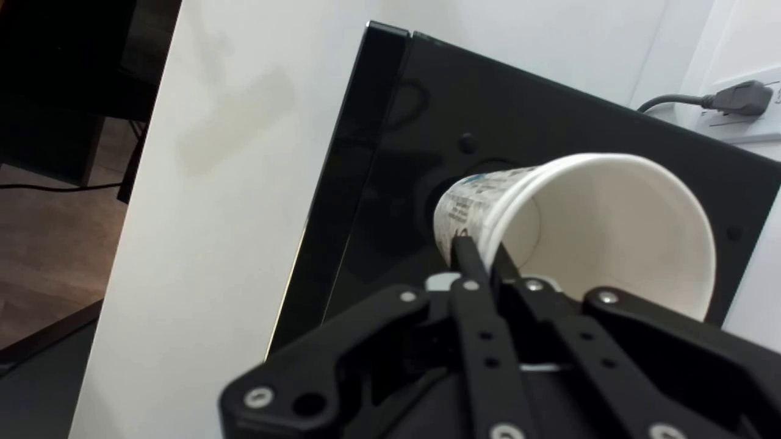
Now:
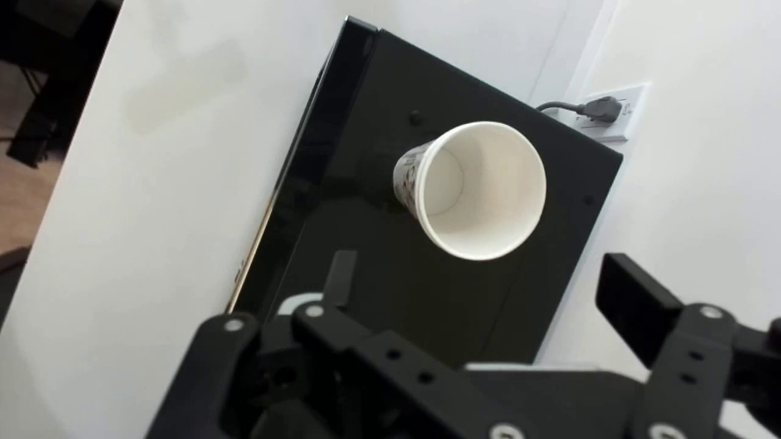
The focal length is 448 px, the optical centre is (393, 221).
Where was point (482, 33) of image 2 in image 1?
[566, 23]
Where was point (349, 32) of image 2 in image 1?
[372, 40]
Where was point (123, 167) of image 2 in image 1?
[180, 213]
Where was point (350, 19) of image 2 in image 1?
[373, 25]
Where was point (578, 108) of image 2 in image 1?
[704, 101]
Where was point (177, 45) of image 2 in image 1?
[225, 81]
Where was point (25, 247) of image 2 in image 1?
hidden
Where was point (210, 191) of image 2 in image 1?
[265, 232]
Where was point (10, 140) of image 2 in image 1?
[119, 185]
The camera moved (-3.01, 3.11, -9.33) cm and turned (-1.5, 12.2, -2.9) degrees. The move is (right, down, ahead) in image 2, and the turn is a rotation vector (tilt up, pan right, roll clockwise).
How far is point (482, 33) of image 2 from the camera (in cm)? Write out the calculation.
Same point in image 1: (566, 23)
Lens distortion: small
With the camera's turn undone = (566, 23) rotated by (1.5, -12.2, 2.9) degrees = (474, 27)
Parallax in x = 474 - 482 = -8 px, too small to triangulate
Depth by eye: about 70.0 cm
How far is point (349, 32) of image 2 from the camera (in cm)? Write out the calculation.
Same point in image 1: (372, 40)
Lens distortion: small
With the camera's turn undone = (372, 40) rotated by (1.5, -12.2, 2.9) degrees = (283, 17)
Parallax in x = 283 - 349 = -66 px
Pixels from centre = 283 - 393 = -110 px
Depth = (focal length * move right - pixels from centre * move ahead) / parallax = (448 * (-3.01) - (-110) * (-9.33)) / (-66) = (-1348.48 - 1026.3) / (-66) = -2374.78 / (-66) = 36.0 cm
